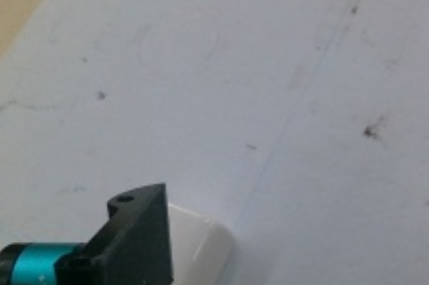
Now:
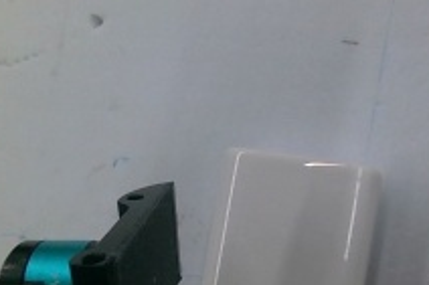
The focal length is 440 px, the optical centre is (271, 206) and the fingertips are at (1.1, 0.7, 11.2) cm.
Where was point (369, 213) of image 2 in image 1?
[219, 258]
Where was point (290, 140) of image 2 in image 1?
[192, 200]
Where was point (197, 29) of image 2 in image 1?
[161, 116]
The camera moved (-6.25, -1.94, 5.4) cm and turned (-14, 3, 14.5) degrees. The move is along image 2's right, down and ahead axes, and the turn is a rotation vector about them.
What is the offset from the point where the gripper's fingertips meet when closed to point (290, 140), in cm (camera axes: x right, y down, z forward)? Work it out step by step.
In image 1: (192, 200)
Lens distortion: small
Without the rotation = (192, 200) rotated by (14, -3, -14.5) degrees = (153, 115)
Shift in x = 153 - 290 = -137 px
Pixels from centre = 153 - 271 = -118 px
Depth = (focal length · move right - pixels from centre · move ahead) / shift = (440 · (-6.25) - (-118) · 5.4) / (-137) = (-2750 - (-637.2)) / (-137) = -2112.8 / (-137) = 15.4 cm
Right of the camera = (x - centre x) · depth / focal length = (290 - 271) · 15.4 / 440 = 0.7 cm
Down from the camera = (y - centre y) · depth / focal length = (140 - 206) · 15.4 / 440 = -2.3 cm
From the fingertips = (right, down, depth) - fingertips = (0.7, -2.3, 15.4) - (1.1, 0.7, 11.2) = (-0.4, -3.0, 4.2) cm
Is that point where the fingertips would close? no
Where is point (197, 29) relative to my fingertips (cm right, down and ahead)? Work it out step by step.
In image 1: (161, 116)
Lens distortion: small
Without the rotation = (161, 116) rotated by (14, -3, -14.5) degrees = (91, 32)
Shift in x = 91 - 197 = -106 px
Pixels from centre = 91 - 271 = -180 px
Depth = (focal length · move right - pixels from centre · move ahead) / shift = (440 · (-6.25) - (-180) · 5.4) / (-106) = (-2750 - (-972)) / (-106) = -1778 / (-106) = 16.8 cm
Right of the camera = (x - centre x) · depth / focal length = (197 - 271) · 16.8 / 440 = -2.8 cm
Down from the camera = (y - centre y) · depth / focal length = (29 - 206) · 16.8 / 440 = -6.8 cm
From the fingertips = (right, down, depth) - fingertips = (-2.8, -6.8, 16.8) - (1.1, 0.7, 11.2) = (-3.9, -7.5, 5.6) cm
Is that point where the fingertips would close? no
